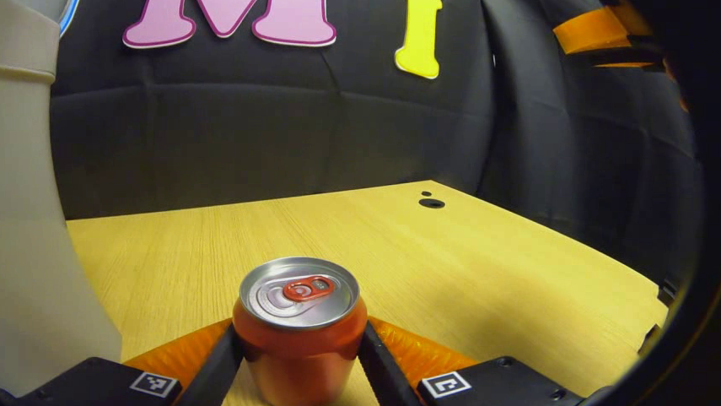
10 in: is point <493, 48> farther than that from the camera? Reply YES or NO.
YES
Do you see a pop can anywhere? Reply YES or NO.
YES
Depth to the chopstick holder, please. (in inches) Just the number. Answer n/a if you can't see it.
n/a
